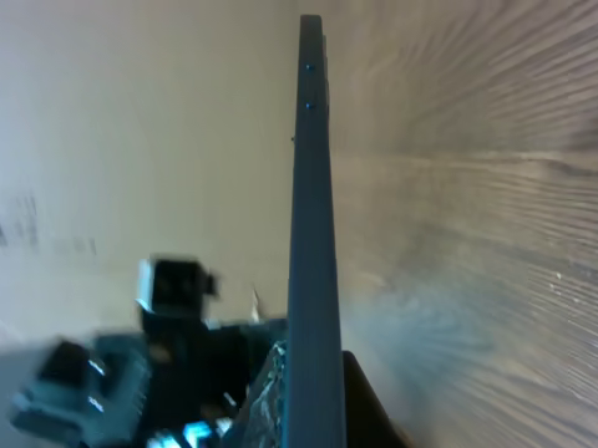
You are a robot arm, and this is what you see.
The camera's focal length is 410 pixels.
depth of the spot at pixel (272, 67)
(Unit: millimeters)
I'd estimate 903 mm.
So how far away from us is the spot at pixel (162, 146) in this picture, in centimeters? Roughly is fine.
The spot at pixel (162, 146) sits about 84 cm away.
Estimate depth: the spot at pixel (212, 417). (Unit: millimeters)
288 mm, roughly.
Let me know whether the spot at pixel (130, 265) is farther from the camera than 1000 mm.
No.
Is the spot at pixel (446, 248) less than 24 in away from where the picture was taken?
Yes.
